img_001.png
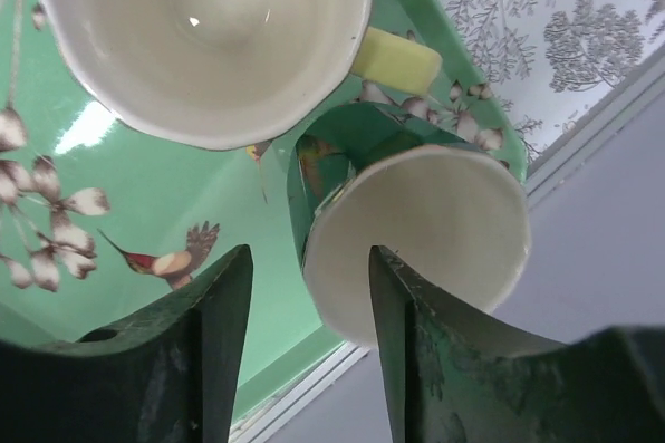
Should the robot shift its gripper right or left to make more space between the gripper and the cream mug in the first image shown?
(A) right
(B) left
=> (A) right
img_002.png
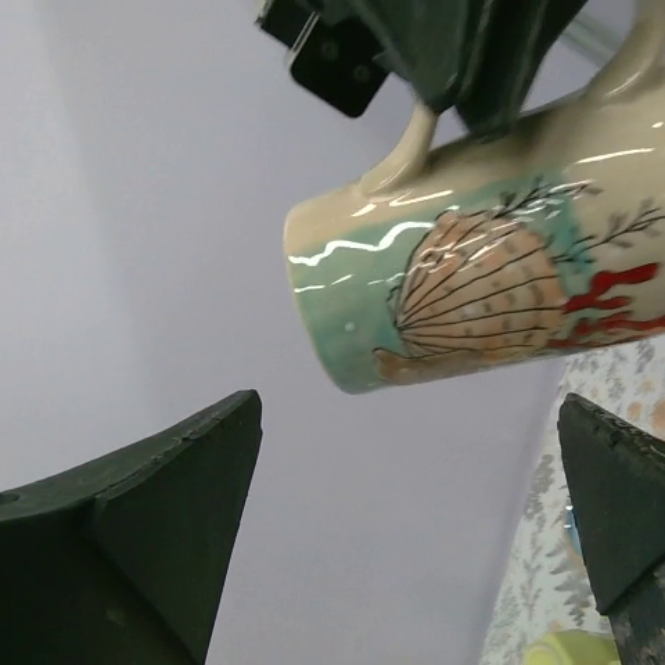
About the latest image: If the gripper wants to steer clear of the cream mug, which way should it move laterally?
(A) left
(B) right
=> (A) left
